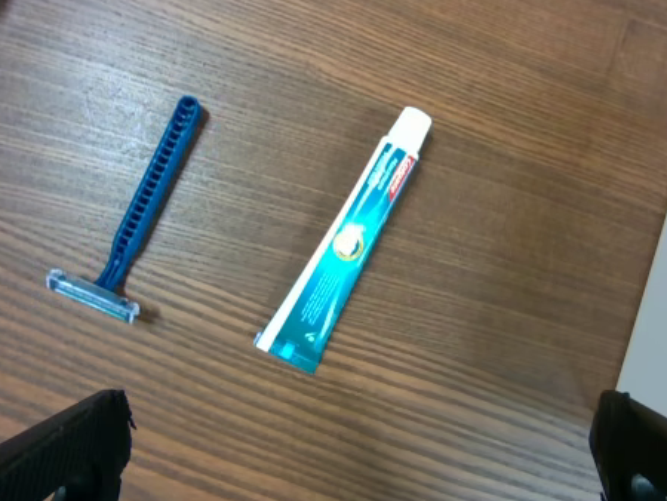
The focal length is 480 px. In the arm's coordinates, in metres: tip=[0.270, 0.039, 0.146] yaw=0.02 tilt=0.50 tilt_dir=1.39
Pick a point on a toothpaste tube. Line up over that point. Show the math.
Toothpaste tube: pixel (295, 334)
Spot straight below the gripper: (328, 319)
Error right in the image ≈ -0.016 m
Error up in the image ≈ -0.008 m
Image right, in the arm's axes = (cos(yaw), sin(yaw)) = (cos(0.02), sin(0.02)) = (1.000, 0.020)
Image up, in the arm's axes = (-sin(yaw), cos(yaw)) = (-0.020, 1.000)
Move = error right * image right + error up * image up = -0.016 * (1.000, 0.020) + (-0.008) * (-0.020, 1.000) = (-0.016, -0.008) m
Target = tip + move = (0.270, 0.039) + (-0.016, -0.008) = (0.254, 0.031) m
Length of the move = sqrt((-0.016)^2 + (-0.008)^2) = 0.018 m
Lined up before the move (within 0.02 m)? 0.018 < 0.02, so yes
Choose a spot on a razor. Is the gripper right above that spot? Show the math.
Razor: pixel (94, 294)
Spot straight below the gripper: (328, 319)
Error right in the image ≈ -0.110 m
Error up in the image ≈ 0.012 m
Image right, in the arm's axes = (cos(yaw), sin(yaw)) = (cos(0.02), sin(0.02)) = (1.000, 0.020)
Image up, in the arm's axes = (-sin(yaw), cos(yaw)) = (-0.020, 1.000)
Move = error right * image right + error up * image up = -0.110 * (1.000, 0.020) + 0.012 * (-0.020, 1.000) = (-0.110, 0.010) m
Target = tip + move = (0.270, 0.039) + (-0.110, 0.010) = (0.160, 0.049) m
Length of the move = sqrt((-0.110)^2 + 0.010^2) = 0.110 m
Lined up (within 0.02 m)? 0.110 >= 0.02, so no
